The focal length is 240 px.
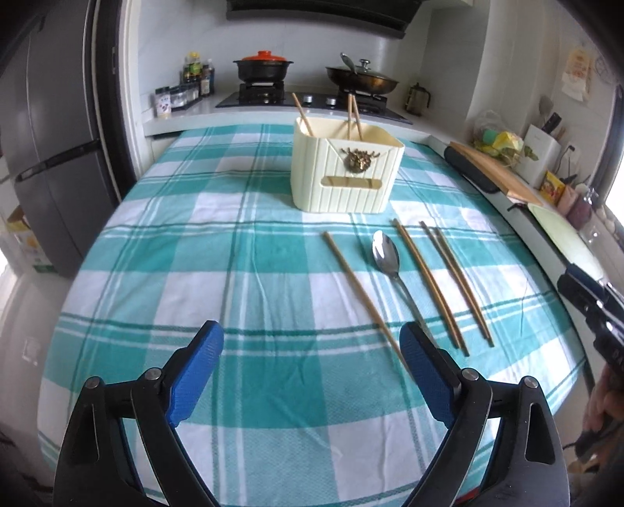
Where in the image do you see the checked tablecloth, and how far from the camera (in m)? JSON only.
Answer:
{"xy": [242, 273], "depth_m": 0.281}

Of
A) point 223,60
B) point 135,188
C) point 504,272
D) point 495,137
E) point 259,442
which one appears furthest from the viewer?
point 223,60

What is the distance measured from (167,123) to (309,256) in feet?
2.33

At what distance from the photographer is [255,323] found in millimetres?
237

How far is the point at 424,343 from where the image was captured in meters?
0.09

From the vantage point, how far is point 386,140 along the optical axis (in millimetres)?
369

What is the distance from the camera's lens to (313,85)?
3.426 feet

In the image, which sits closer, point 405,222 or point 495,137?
point 405,222

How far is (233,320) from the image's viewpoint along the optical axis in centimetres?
23.5

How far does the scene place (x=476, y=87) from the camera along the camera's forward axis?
0.64 meters

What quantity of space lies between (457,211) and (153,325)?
0.58 m

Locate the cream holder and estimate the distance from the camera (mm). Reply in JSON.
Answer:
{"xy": [345, 171], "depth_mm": 331}

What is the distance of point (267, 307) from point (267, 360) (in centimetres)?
6.0

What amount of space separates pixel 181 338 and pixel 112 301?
11.9 cm

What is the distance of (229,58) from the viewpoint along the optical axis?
0.86 m

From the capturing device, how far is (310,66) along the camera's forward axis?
3.164ft

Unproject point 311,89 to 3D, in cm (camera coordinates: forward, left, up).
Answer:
(104.8, -0.7, 89.3)

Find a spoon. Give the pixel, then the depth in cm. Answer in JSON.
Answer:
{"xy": [385, 254], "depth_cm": 30.9}

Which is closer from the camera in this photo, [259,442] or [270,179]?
[259,442]

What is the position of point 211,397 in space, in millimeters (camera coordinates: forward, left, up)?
(176, 87, -124)
